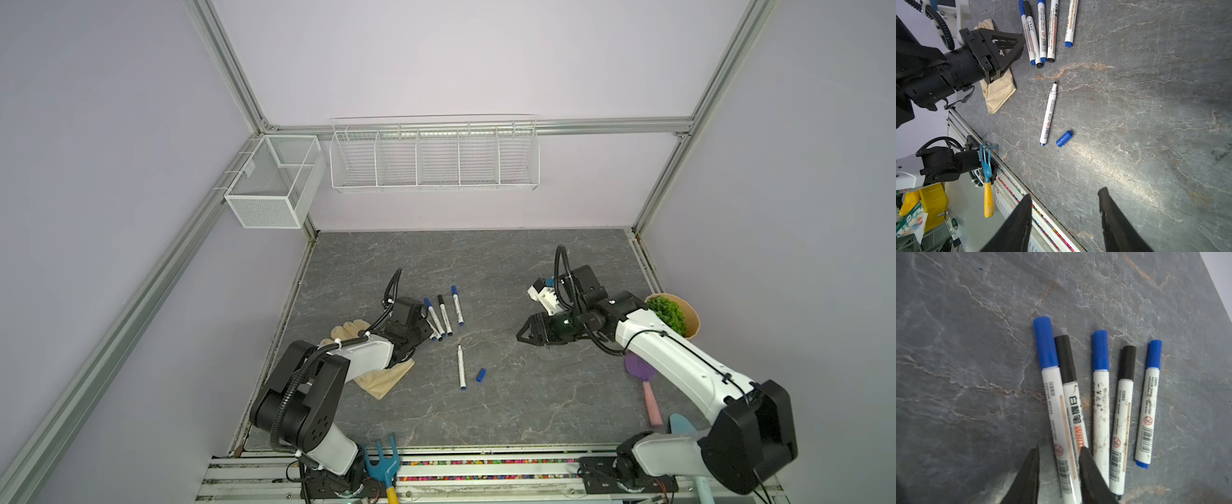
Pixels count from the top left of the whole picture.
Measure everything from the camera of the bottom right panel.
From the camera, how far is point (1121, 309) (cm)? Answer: Approximately 16 centimeters.
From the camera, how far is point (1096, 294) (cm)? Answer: Approximately 14 centimeters.
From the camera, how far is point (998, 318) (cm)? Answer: Approximately 9 centimeters.
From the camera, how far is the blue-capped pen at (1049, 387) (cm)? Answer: Approximately 10 centimeters.
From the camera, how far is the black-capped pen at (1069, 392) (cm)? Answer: Approximately 11 centimeters.
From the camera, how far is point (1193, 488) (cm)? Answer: Approximately 24 centimeters.
